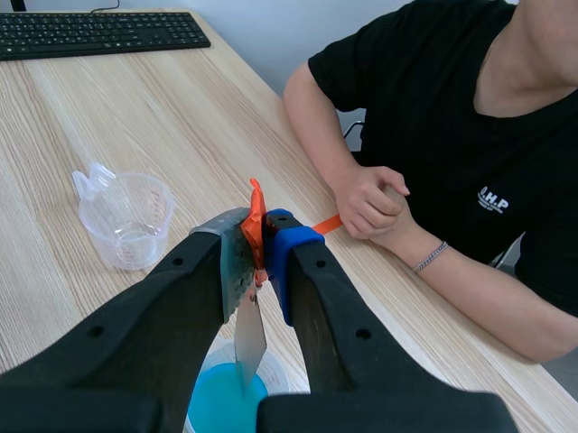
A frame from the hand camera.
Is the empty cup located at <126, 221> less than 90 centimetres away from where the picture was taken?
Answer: Yes.
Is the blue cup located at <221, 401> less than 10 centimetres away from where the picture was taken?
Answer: No.
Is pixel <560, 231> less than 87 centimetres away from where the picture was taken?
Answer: Yes.
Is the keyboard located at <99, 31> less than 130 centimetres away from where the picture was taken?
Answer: Yes.
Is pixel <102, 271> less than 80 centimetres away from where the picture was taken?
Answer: Yes.
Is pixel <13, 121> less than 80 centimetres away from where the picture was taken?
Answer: Yes.
